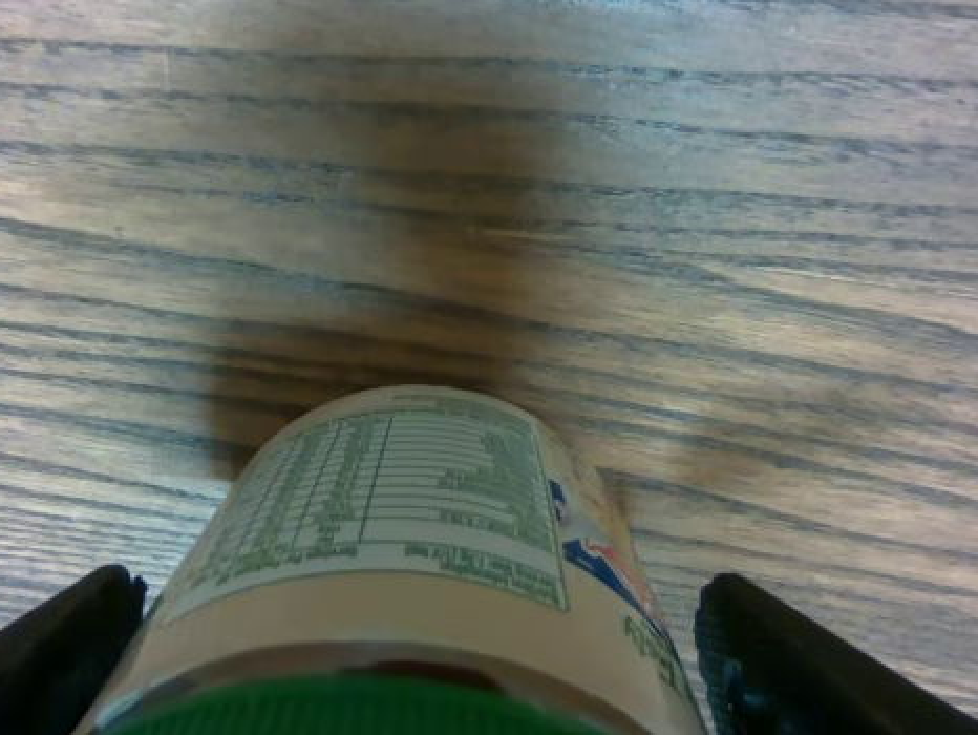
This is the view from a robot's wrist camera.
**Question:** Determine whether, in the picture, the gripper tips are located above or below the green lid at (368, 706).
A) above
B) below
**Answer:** A

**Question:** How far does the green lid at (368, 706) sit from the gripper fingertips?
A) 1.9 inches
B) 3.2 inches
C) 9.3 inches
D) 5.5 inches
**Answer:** A

